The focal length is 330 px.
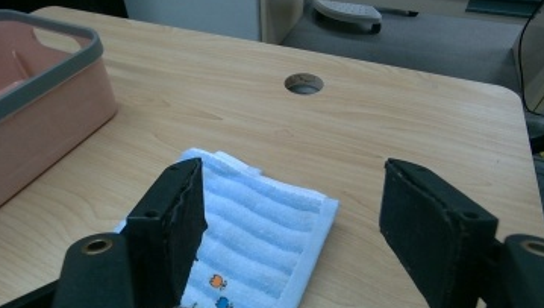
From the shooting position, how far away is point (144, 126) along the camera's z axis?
0.364 m

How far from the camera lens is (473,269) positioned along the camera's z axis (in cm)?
6.9

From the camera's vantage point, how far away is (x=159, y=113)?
1.253ft

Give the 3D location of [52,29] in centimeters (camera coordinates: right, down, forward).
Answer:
(-24.5, -13.9, 36.2)

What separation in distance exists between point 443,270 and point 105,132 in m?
0.365

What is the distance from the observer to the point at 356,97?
1.308 feet

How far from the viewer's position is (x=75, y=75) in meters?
0.305

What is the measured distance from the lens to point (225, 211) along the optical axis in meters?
0.260

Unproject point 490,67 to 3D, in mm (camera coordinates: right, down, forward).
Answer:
(1012, -401, 1549)

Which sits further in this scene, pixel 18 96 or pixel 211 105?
pixel 211 105

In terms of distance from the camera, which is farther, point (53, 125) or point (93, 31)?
point (93, 31)

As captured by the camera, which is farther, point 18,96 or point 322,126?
point 322,126

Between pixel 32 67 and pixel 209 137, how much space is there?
271 millimetres

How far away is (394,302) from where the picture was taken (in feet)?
0.741

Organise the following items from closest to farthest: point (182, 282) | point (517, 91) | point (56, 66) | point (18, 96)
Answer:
point (182, 282)
point (18, 96)
point (56, 66)
point (517, 91)

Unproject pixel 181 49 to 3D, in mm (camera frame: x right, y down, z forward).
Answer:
(-136, -157, 493)

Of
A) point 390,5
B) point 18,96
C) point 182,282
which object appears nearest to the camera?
point 182,282

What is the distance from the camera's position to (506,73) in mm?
1506

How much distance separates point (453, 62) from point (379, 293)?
1.653 metres

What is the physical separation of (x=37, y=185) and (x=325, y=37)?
169.6cm

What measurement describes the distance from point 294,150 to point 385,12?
196.3 cm

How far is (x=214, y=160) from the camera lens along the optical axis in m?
0.289

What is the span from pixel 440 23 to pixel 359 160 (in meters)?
1.927
